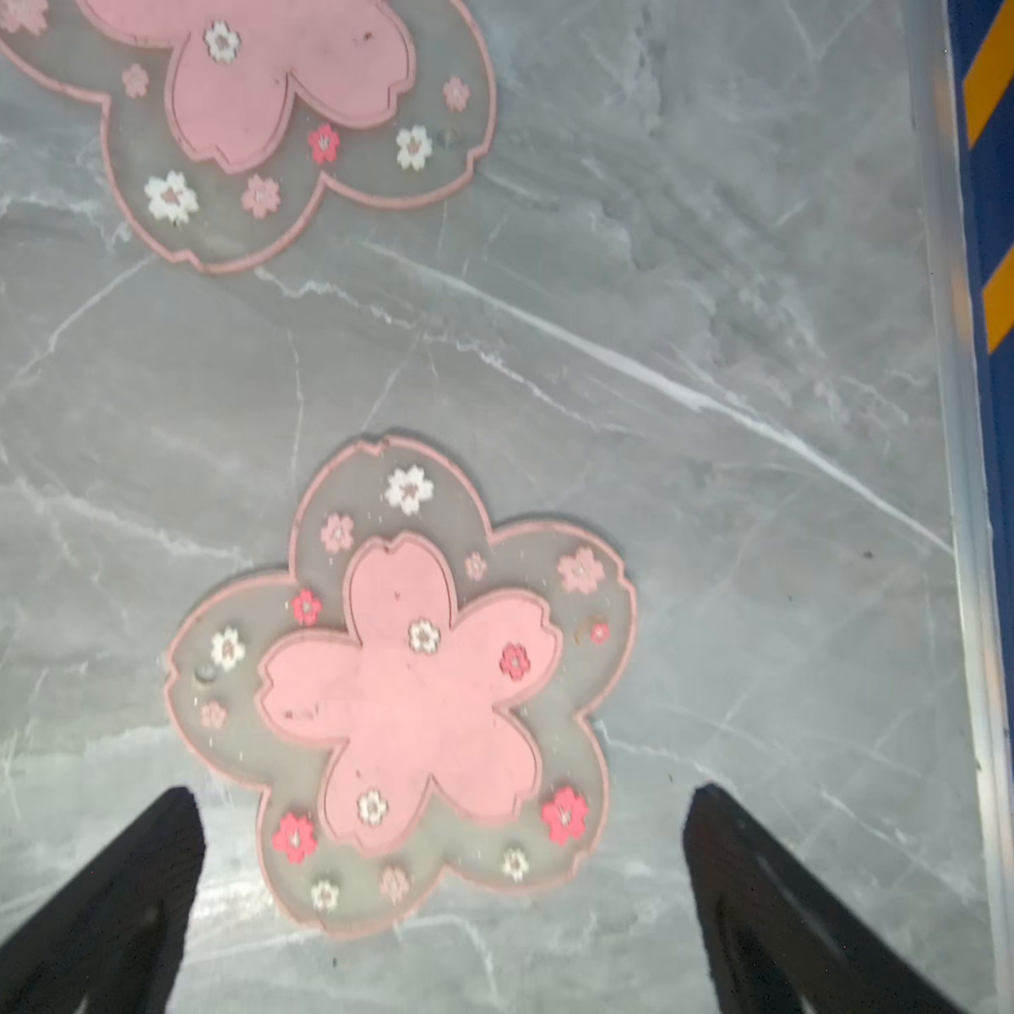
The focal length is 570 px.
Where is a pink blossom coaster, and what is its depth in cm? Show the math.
Pixel: (390, 681)
Endpoints: (264, 872), (579, 528)
Span in the image = √((579 − 264)² + (872 − 528)²) = 466 px
True span ≈ 15.0 cm
Distance from the camera = focal length × true span / span in the image = 570 × 15.0 / 466 = 18.3 cm
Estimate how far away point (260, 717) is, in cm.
18.5
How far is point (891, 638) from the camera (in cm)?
20.7
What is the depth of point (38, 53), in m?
0.166
